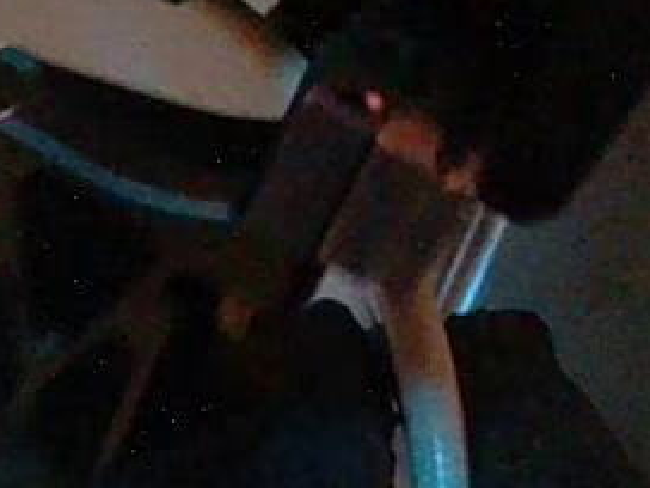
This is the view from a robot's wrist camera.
### How far away does the surface at column 512, row 405 sit from the point where this was shot?
73 millimeters

### Less than 30 millimeters from the camera: is that where the surface at column 302, row 92 is? Reply YES or NO.
NO

### please estimate depth for the surface at column 125, row 371
84 millimeters

### How far away from the viewer does the surface at column 567, row 395 sit?
75 millimeters

### Guess how far the surface at column 505, row 161 is from the lens.
76 millimeters

